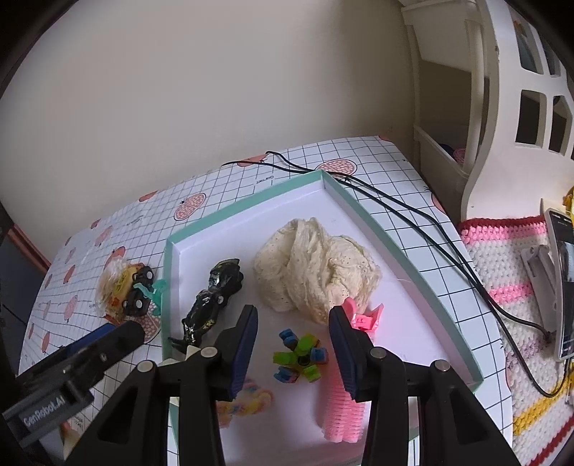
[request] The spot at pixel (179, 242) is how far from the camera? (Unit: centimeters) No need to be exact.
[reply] That's 28 cm.
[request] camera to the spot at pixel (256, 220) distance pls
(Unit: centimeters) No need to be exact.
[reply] The spot at pixel (256, 220) sits about 29 cm away.
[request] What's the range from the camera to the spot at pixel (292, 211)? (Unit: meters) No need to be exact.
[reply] The spot at pixel (292, 211) sits about 0.28 m away.
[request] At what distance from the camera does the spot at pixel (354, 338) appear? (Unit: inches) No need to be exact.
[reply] 3 in, roughly.
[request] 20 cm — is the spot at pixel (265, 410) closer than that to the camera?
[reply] Yep
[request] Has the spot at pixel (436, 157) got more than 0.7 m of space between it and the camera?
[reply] Nope
